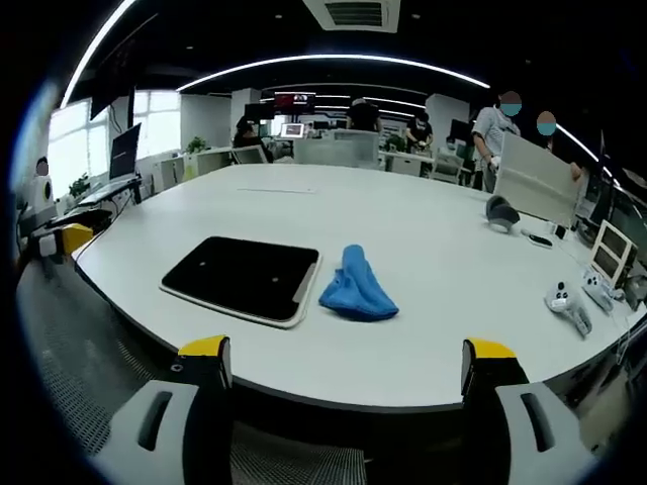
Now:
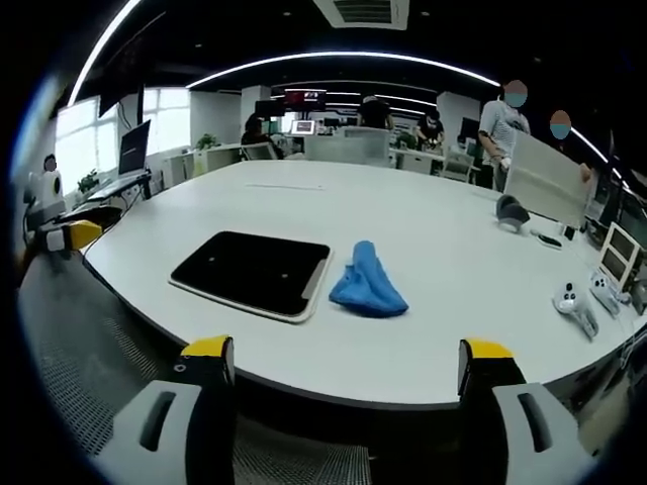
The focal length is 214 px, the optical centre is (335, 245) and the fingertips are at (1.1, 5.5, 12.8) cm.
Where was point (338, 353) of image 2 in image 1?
[329, 357]
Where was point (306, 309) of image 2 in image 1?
[297, 314]
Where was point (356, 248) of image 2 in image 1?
[345, 252]
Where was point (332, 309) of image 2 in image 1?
[322, 314]
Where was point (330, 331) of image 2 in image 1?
[320, 336]
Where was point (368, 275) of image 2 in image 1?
[358, 279]
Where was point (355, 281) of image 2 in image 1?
[345, 285]
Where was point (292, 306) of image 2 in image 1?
[282, 311]
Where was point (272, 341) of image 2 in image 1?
[263, 346]
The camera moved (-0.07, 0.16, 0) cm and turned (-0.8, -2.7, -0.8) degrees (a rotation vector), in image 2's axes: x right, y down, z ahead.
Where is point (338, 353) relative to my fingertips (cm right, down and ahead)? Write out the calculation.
In image 1: (329, 357)
Lens distortion: small
Corrected for the turn = (329, 357) rotated by (0.8, 2.7, 0.8) degrees = (338, 353)
Shift in x = 338 - 338 = 0 px, too small to triangulate
Estimated depth ≈ 18.9 cm
Right of the camera ≈ 0.2 cm
Down from the camera ≈ 10.5 cm
Offset = (right, down, depth) - fingertips = (0.2, 10.5, 18.9) - (1.1, 5.5, 12.8) = (-0.9, 5.0, 6.1) cm
Would closing now pinch that exact spot? no
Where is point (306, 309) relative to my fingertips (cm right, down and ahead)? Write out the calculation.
In image 1: (297, 314)
Lens distortion: small
Corrected for the turn = (297, 314) rotated by (0.8, 2.7, 0.8) degrees = (307, 310)
Shift in x = 307 - 306 = 1 px, too small to triangulate
Estimated depth ≈ 23.0 cm
Right of the camera ≈ -3.2 cm
Down from the camera ≈ 7.2 cm
Offset = (right, down, depth) - fingertips = (-3.2, 7.2, 23.0) - (1.1, 5.5, 12.8) = (-4.3, 1.7, 10.2) cm
Would closing now pinch that exact spot? no
